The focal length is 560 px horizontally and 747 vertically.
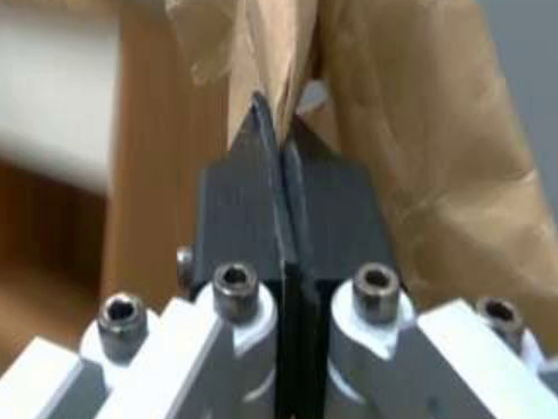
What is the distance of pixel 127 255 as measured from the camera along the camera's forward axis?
681 millimetres

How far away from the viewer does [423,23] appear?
0.143m

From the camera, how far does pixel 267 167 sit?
0.406 feet

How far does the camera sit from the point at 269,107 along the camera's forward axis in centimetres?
13.9

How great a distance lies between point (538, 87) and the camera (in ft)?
2.381

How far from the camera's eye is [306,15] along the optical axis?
0.134m

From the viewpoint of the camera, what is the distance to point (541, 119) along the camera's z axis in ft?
2.387
